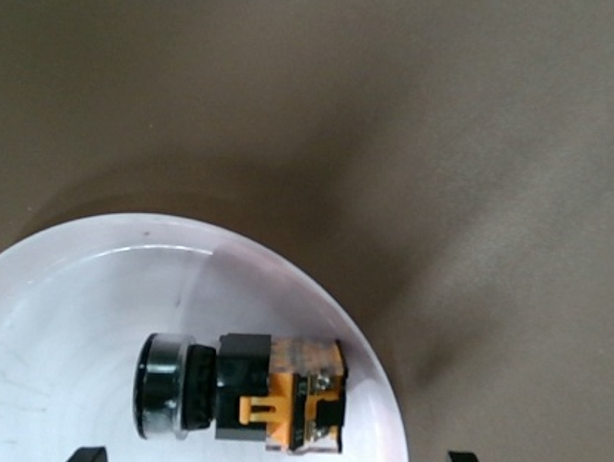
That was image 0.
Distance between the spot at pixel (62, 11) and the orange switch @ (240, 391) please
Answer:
0.148 m
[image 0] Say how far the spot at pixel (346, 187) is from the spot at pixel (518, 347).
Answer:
0.085 m
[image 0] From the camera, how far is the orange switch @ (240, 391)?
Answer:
0.176 m
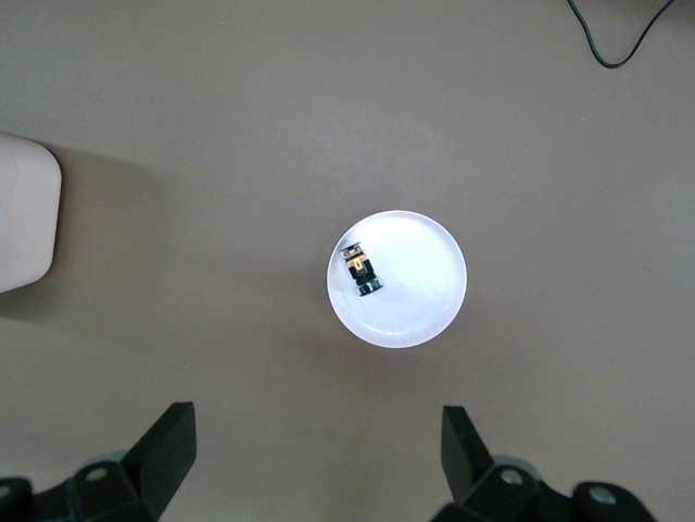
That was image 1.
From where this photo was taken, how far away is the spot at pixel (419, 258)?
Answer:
0.568 m
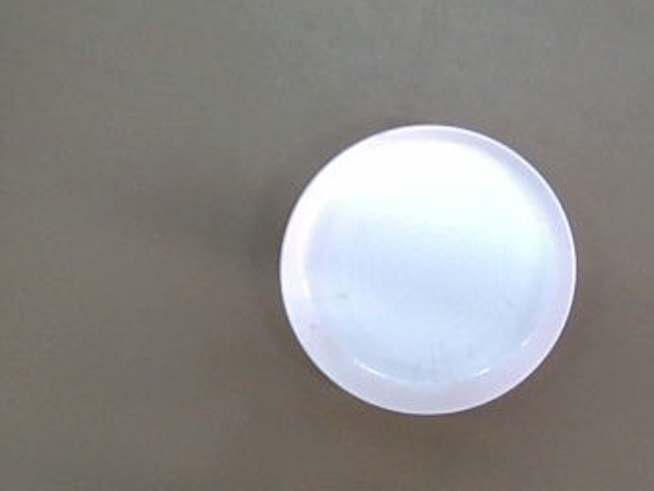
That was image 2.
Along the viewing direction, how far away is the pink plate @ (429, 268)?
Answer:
0.480 m
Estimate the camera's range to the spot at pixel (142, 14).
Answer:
0.478 m
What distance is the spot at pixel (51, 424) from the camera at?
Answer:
0.530 m
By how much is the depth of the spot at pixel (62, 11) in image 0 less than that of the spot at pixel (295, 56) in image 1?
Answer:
0.337 m
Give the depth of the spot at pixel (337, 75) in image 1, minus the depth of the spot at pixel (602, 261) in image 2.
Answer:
0.077 m
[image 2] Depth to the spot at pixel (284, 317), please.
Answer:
0.500 m
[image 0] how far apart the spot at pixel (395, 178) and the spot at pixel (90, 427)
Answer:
0.150 m
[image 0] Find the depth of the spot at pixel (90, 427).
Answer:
0.220 m
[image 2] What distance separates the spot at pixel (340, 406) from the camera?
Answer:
0.506 m
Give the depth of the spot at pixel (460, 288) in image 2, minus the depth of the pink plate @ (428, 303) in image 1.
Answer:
-0.095 m
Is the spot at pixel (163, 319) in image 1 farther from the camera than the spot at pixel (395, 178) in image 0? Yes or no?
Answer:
yes
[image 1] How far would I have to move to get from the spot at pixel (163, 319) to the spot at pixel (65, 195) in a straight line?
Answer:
0.219 m
